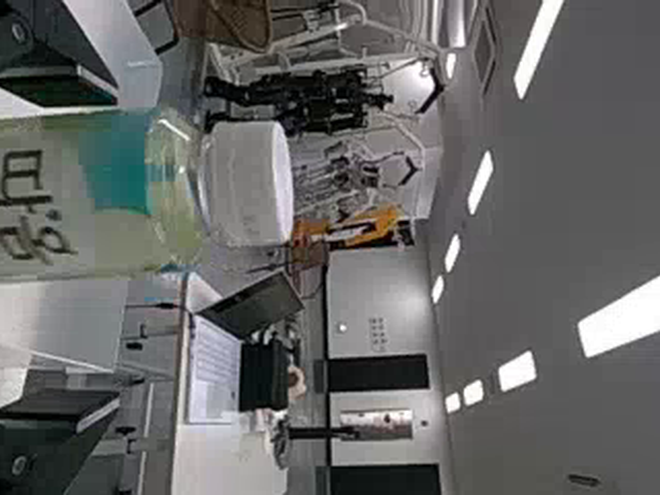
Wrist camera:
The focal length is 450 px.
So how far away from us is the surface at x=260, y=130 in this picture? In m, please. 0.143
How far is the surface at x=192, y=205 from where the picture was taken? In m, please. 0.138
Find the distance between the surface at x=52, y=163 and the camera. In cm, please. 13.2
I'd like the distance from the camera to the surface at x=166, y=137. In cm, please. 13.4
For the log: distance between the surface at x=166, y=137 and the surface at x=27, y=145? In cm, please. 4.2
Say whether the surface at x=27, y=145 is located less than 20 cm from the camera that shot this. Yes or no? yes
